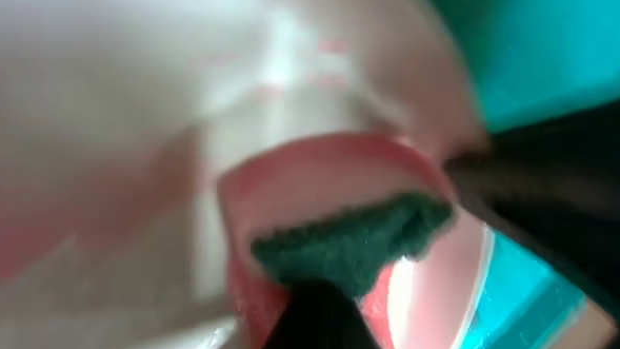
- the plate near [106, 96] depth from viewpoint: 6.5 cm
- the point at [446, 118] depth value: 10.2 cm
- estimated depth of the point at [332, 275]: 8.3 cm
- depth at the point at [435, 37]: 9.2 cm
